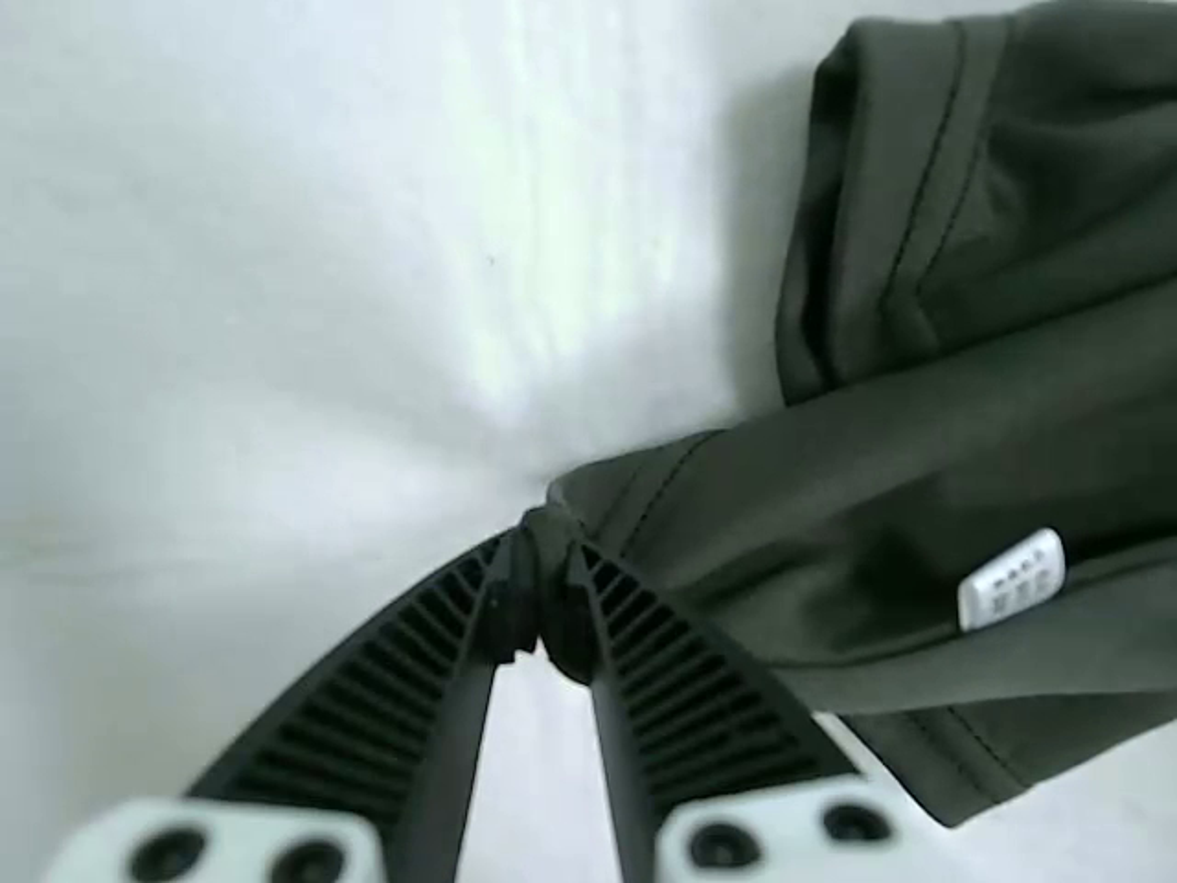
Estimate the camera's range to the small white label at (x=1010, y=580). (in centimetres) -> Somewhere near 14.3 cm.
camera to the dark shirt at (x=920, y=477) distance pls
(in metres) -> Approximately 0.138 m.
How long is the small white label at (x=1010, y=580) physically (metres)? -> My estimate is 0.021 m.
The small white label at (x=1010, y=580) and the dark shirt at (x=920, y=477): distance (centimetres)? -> It's about 2.5 cm.
